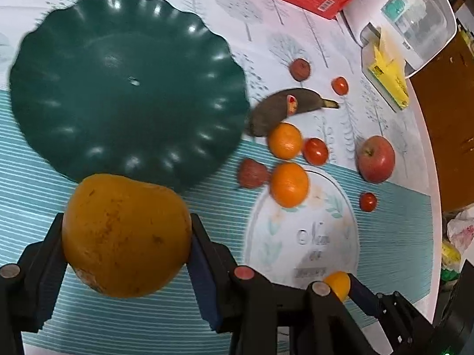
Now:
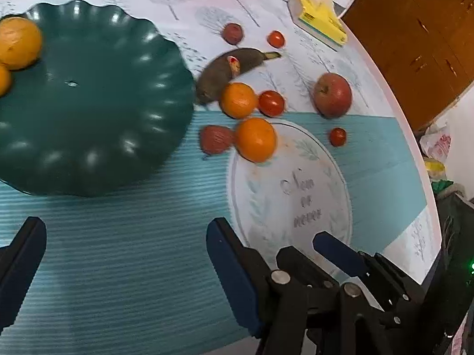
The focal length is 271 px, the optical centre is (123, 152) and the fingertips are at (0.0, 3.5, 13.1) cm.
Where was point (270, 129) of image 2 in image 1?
[304, 178]
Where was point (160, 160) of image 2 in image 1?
[195, 179]
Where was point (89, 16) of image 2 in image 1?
[168, 18]
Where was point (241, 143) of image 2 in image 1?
[274, 184]
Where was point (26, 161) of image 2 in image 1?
[71, 147]
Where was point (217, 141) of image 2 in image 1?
[252, 176]
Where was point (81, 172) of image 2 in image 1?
[118, 172]
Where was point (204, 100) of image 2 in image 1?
[253, 133]
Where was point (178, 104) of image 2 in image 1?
[227, 130]
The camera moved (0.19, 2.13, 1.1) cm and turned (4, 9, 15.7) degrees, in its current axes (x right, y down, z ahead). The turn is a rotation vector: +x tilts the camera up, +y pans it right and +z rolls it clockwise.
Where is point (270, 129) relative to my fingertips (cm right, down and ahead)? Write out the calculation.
In image 1: (304, 178)
Lens distortion: large, but it has little effect on this depth
Without the rotation = (304, 178) rotated by (-4, -9, -15.7) degrees = (251, 153)
Disparity in y = 153 - 129 = 24 px
Pixels from centre = 153 - 152 = 1 px
Depth = (focal length × move down - pixels from centre × move ahead) / disparity = (271 × 2.13 - 1 × 1.1) / 24 = (577.23 - 1.1) / 24 = 576.13 / 24 = 24.0 cm
Right of the camera ≈ 14.5 cm
Down from the camera ≈ -2.3 cm
From the fingertips = (right, down, depth) - fingertips = (14.5, -2.3, 24.0) - (0.0, 3.5, 13.1) = (14.5, -5.8, 10.9) cm
Would the fingertips close on that exact spot? no
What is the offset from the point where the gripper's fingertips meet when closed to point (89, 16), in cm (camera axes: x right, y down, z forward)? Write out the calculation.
In image 1: (168, 18)
Lens distortion: large, but it has little effect on this depth
Without the rotation = (168, 18) rotated by (-4, -9, -15.7) degrees = (91, 40)
Disparity in y = 40 - 16 = 24 px
Pixels from centre = 40 - 152 = -112 px
Depth = (focal length × move down - pixels from centre × move ahead) / disparity = (271 × 2.13 - (-112) × 1.1) / 24 = (577.23 - (-123.2)) / 24 = 700.43 / 24 = 29.2 cm
Right of the camera ≈ -4.0 cm
Down from the camera ≈ -16.2 cm
From the fingertips = (right, down, depth) - fingertips = (-4.0, -16.2, 29.2) - (0.0, 3.5, 13.1) = (-4.0, -19.7, 16.1) cm
Would the fingertips close on that exact spot? no
